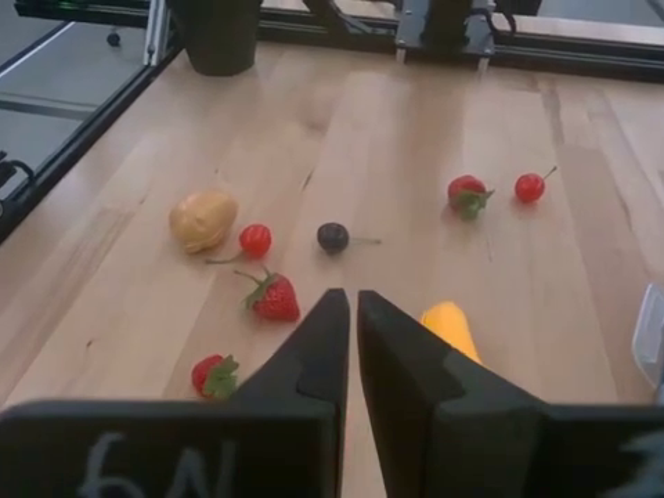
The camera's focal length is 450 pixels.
What distance separates the point at (238, 309) from the camera? Give it in m. Format: JSON
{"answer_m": 0.324}
If you measured straight from the point at (238, 309) to the point at (56, 130) with a ruler, what would you get? Give it in m. Format: JSON
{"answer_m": 2.180}
How far from the camera would you say the point at (76, 376) is? Give it in m. Format: JSON
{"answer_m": 0.280}
the point at (552, 372) further than 0.6 meters from cam
Format: JSON
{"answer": false}
Judging from the image, how far is the point at (552, 372) from the point at (85, 75)? Give it in m. Format: JSON
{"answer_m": 2.802}
How much farther from the viewer is the point at (85, 75) than the point at (222, 116)? Give it in m. Format: JSON
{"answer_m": 1.907}
Does the point at (65, 371) lie beyond 0.15 meters of the camera? Format: JSON
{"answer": true}
the depth at the point at (56, 130)? Give it in m. Format: JSON
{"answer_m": 2.022}
